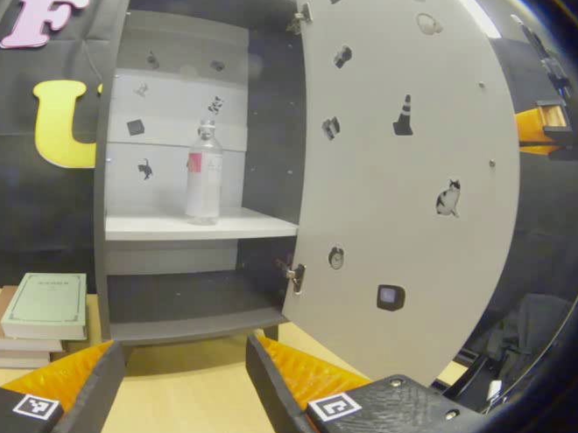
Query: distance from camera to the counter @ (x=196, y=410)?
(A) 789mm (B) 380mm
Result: (B)
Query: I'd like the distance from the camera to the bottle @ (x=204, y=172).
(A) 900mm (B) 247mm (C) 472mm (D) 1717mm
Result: (C)
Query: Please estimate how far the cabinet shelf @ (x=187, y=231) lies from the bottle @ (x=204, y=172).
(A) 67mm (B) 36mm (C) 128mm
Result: (C)
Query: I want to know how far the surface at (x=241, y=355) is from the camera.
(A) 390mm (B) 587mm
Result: (B)
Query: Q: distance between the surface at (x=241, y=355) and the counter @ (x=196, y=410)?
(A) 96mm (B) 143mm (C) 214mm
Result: (C)
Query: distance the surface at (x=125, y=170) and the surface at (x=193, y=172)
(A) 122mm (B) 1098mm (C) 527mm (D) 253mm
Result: (D)
